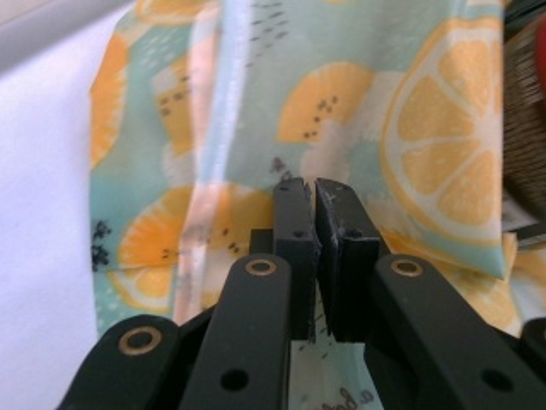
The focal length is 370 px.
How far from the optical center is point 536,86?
0.091 m

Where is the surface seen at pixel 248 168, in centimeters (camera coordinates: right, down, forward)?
(-0.7, -1.0, 9.8)

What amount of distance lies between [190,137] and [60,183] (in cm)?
4.0

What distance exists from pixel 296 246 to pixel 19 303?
0.231 ft

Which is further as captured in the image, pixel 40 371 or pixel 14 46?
pixel 14 46

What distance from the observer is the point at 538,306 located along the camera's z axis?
0.135 metres

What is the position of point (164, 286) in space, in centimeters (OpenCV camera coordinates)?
(-2.7, 2.0, 9.0)

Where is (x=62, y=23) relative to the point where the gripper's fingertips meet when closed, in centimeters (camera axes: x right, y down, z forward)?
(-7.8, -6.5, 0.5)

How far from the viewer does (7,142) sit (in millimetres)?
101

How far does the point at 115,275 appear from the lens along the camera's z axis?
89 millimetres

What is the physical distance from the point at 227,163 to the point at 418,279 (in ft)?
0.177

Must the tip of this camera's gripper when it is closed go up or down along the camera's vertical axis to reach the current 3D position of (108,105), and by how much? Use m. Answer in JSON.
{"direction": "up", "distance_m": 0.033}

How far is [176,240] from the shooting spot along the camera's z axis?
0.093 m

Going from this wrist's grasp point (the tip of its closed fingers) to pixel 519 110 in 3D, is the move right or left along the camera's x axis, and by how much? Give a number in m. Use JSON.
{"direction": "right", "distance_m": 0.053}

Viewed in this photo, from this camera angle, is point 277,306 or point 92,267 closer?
point 277,306

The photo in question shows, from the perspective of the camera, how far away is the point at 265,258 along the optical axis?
0.074 m

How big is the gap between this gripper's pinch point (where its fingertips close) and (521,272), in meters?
0.091

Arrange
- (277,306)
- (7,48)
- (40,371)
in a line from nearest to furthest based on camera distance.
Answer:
(277,306)
(40,371)
(7,48)

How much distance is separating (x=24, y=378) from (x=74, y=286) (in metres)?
0.023

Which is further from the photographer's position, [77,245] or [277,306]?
[77,245]

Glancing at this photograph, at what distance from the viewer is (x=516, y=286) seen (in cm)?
13.6

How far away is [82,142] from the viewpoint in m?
0.103

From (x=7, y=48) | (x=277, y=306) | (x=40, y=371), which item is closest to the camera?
(x=277, y=306)

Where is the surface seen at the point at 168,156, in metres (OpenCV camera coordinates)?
(-0.027, -0.013, 0.095)

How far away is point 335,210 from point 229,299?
0.036 meters

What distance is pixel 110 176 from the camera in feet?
0.305
